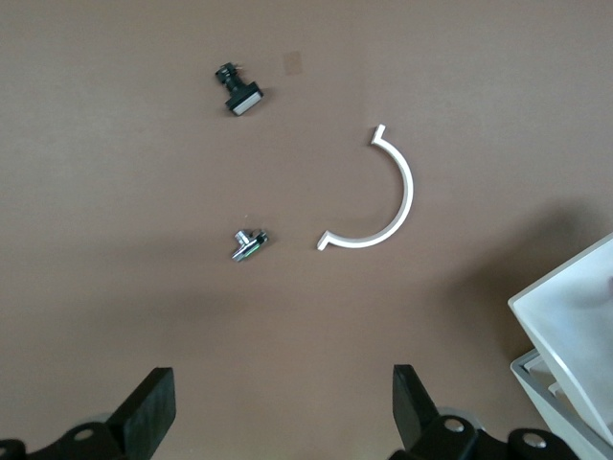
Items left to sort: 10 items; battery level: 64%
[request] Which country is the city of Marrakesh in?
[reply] Marrakesh is in Morocco.
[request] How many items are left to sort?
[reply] There are 10 items left to sort.
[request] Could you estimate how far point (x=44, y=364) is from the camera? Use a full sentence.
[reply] The distance between the lens and point (x=44, y=364) is 23.4 in.
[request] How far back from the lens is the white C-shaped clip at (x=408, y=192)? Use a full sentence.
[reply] The camera depth at the white C-shaped clip at (x=408, y=192) is 20.7 in.
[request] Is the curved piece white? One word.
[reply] Yes
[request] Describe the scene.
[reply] A plain brownish surface holds a white curved piece, a small black item with a pale end, and a small shiny metallic item. Two black gripper fingers reach in from the bottom edge. White, tray-like containers sit at the right edge.
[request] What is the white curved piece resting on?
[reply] A plain brownish surface.
